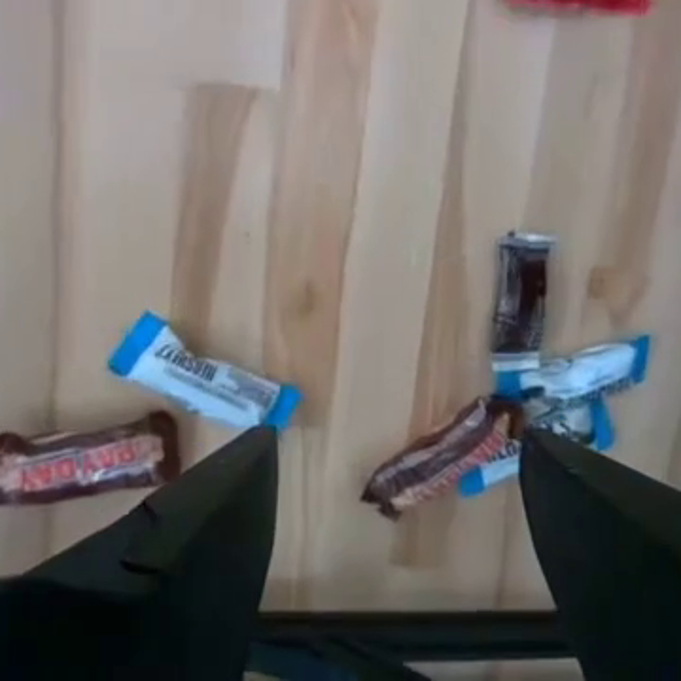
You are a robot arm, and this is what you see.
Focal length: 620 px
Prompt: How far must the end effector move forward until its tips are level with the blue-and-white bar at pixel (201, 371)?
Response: 0.176m.

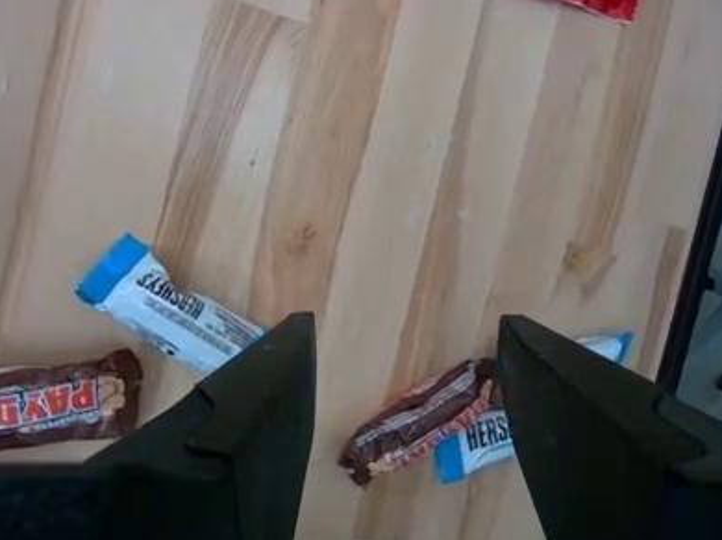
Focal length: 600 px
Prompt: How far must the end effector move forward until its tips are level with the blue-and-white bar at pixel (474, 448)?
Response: 0.169m.

